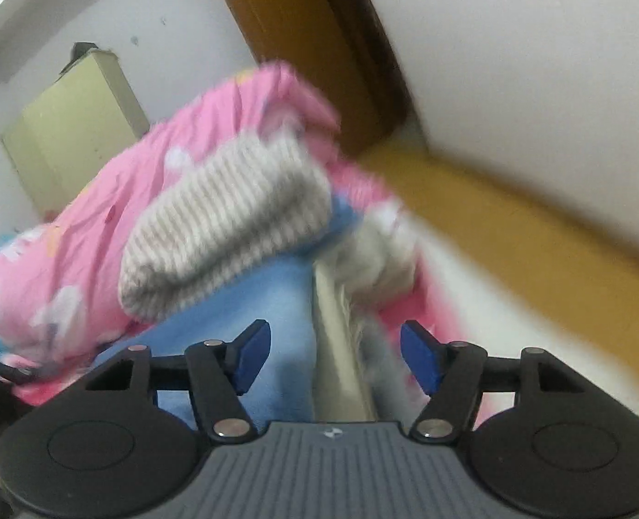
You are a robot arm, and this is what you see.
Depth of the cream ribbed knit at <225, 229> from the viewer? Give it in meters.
I'd say 0.310 m.

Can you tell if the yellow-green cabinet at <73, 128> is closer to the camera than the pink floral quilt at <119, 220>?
Nope

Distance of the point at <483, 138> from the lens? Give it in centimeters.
I'd estimate 127.0 cm.

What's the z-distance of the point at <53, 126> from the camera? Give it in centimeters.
Roughly 178.3 cm from the viewpoint.

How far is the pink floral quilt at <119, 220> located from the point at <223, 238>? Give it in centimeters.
It comes to 48.9 cm.

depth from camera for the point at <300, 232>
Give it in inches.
Roughly 12.6 in.

